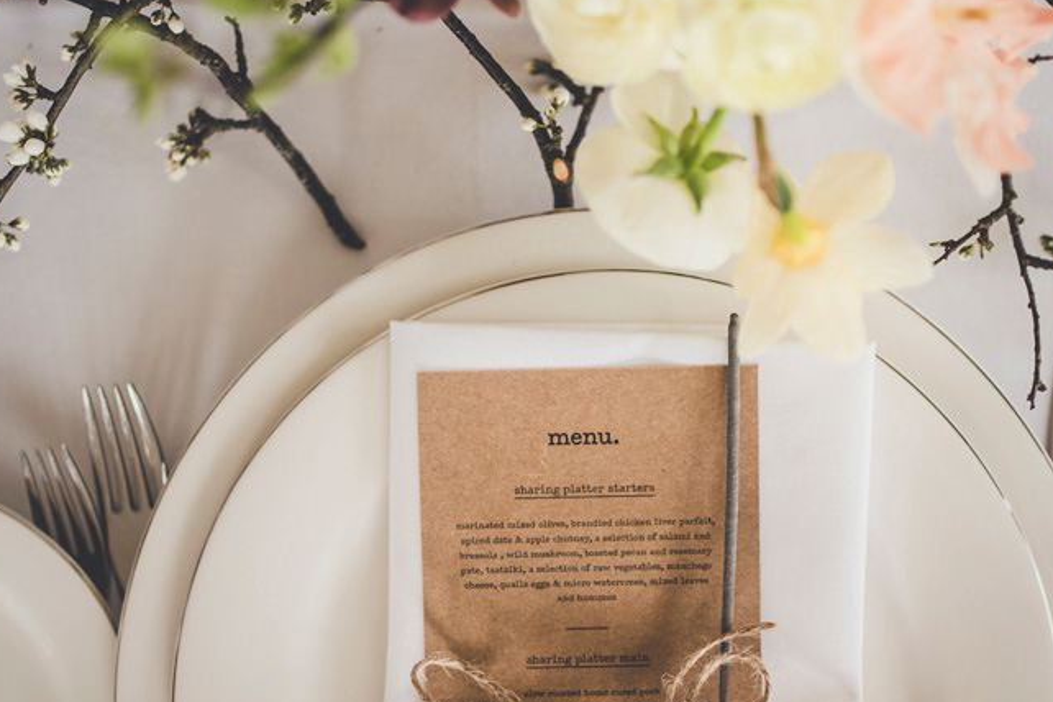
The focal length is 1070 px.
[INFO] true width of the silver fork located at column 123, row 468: 25 mm.
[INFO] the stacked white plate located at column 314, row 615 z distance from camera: 316 mm.
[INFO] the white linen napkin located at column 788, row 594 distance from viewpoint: 310 mm.
